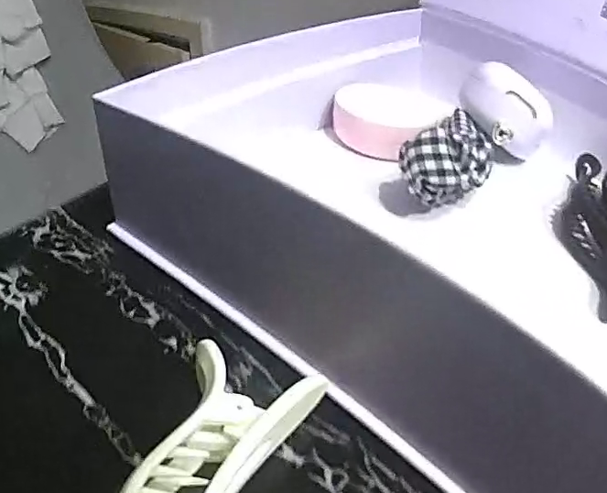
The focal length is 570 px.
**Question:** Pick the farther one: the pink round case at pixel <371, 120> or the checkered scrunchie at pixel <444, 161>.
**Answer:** The pink round case

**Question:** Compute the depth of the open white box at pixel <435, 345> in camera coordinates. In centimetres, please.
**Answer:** Approximately 12.3 cm

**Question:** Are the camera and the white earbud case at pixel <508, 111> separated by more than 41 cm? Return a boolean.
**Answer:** False

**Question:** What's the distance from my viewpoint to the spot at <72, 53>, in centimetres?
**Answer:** Approximately 78.7 cm

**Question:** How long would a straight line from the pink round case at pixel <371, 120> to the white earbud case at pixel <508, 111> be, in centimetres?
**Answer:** Approximately 6.9 cm

